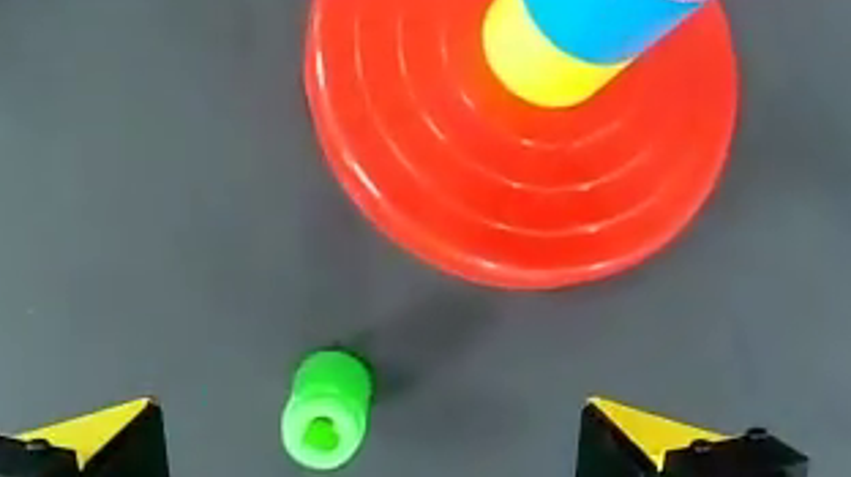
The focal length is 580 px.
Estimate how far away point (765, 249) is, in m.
0.211
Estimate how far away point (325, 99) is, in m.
0.189
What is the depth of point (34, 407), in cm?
20.2
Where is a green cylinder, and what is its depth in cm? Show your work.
Pixel: (328, 404)
Endpoints: (284, 401), (370, 418)
Size in pixels = sqrt((370 - 284)**2 + (418 - 401)**2) = 88 px
Actual size ~ 2.5 cm
Distance from the camera = focal length * actual size / size in pixels = 580 * 2.5 / 88 = 16.5 cm
